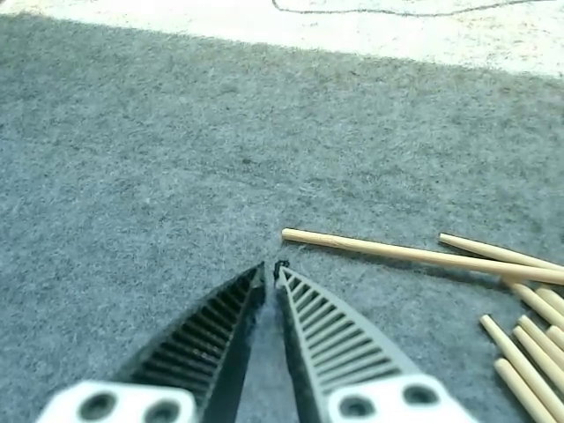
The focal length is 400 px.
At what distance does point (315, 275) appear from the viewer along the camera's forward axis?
18.9 centimetres

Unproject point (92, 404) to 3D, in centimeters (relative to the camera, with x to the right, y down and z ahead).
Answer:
(-3.4, 3.5, 7.3)

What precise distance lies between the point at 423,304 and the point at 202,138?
0.522ft

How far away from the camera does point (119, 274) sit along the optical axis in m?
0.21

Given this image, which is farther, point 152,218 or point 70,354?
point 152,218

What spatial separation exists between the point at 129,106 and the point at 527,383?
0.27 metres

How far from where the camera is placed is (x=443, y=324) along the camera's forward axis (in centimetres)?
16.8

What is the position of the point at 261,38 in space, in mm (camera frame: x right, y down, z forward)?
(-15, -126, 292)

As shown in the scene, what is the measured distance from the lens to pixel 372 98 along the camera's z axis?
0.24 m

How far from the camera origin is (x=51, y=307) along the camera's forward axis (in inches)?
8.06

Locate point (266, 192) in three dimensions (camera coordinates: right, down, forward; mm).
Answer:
(-8, -10, 219)

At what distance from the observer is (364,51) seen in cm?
26.6

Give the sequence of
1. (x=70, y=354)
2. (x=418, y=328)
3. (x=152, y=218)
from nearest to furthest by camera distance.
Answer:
1. (x=418, y=328)
2. (x=70, y=354)
3. (x=152, y=218)

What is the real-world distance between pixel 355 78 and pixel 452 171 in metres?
0.09

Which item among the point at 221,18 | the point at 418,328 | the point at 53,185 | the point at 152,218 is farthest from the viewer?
the point at 221,18

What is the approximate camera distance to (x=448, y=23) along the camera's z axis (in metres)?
0.27

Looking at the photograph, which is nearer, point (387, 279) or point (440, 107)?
point (387, 279)

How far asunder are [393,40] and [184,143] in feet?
0.51

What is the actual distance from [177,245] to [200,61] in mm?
149

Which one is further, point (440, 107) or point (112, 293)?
point (440, 107)

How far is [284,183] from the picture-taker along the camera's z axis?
22.0 centimetres

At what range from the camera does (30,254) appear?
0.23 metres

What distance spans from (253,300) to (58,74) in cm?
28.3
